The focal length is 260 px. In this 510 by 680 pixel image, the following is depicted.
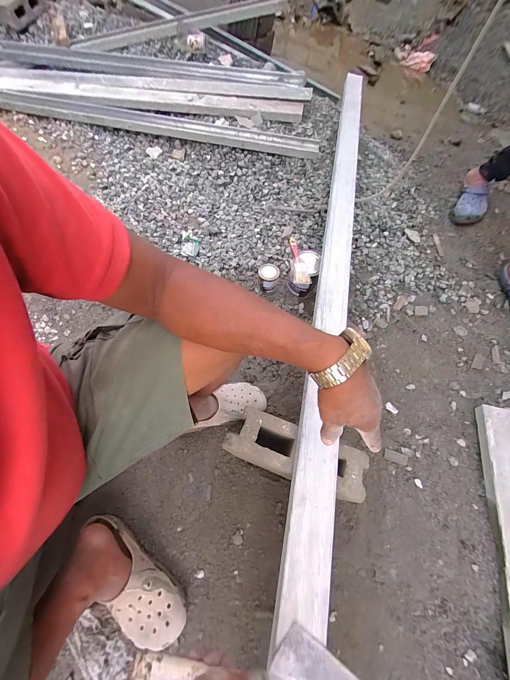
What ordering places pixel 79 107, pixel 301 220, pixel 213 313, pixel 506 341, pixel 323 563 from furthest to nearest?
pixel 79 107 → pixel 301 220 → pixel 506 341 → pixel 323 563 → pixel 213 313

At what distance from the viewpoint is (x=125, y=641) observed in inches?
20.63

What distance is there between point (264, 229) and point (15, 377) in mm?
1055

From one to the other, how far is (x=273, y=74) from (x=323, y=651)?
2040 mm

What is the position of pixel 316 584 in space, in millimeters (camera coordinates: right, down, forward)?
(99, 398, 420)

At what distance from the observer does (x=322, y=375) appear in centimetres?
27.2

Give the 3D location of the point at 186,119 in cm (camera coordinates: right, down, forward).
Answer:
(-35.5, -113.7, 133.1)

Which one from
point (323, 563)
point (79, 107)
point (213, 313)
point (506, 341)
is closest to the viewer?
point (213, 313)

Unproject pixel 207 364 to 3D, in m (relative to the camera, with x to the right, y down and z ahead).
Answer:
(-0.067, 0.035, 0.367)

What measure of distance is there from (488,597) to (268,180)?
1547mm

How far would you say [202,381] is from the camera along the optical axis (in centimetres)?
39.3

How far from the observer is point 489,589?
0.567 meters

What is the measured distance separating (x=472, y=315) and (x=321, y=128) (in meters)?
1.128

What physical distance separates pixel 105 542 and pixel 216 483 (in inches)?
9.89

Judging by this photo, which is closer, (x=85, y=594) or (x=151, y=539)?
(x=85, y=594)

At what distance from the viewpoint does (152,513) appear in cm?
63.0

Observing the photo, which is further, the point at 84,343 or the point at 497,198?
the point at 497,198

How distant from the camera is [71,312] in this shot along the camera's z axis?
83.6 centimetres

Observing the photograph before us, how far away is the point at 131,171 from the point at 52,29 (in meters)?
1.390

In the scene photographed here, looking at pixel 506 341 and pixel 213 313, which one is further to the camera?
pixel 506 341

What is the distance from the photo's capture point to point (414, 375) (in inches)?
33.05

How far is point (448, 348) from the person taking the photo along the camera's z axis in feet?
2.887

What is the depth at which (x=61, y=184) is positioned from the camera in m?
0.205
